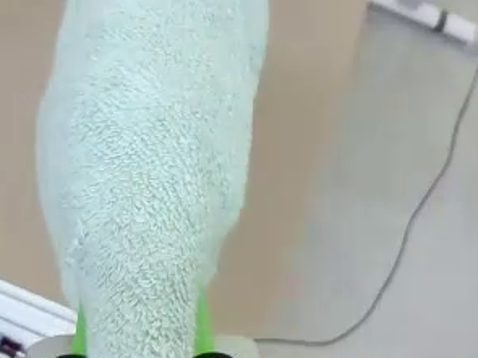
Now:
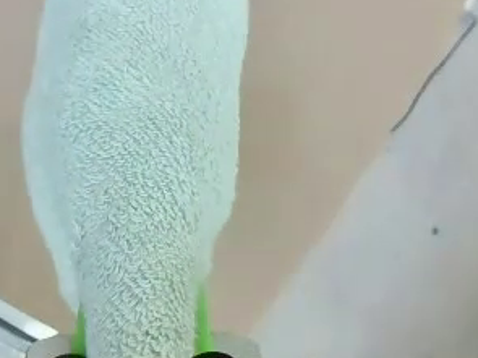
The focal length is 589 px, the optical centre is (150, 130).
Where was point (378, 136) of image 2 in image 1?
[343, 65]
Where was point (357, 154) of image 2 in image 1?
[328, 85]
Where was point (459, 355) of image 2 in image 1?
out of view
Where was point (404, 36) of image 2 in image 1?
out of view
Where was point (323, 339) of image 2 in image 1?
out of view
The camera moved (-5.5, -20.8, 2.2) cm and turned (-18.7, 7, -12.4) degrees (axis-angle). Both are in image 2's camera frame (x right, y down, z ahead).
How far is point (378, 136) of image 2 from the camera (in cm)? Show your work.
In image 1: (343, 65)
Lens distortion: too large to triangulate
Depth by eye ≈ 49.9 cm
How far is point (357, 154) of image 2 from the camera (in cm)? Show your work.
In image 1: (328, 85)
Lens distortion: too large to triangulate
Depth by eye ≈ 50.0 cm
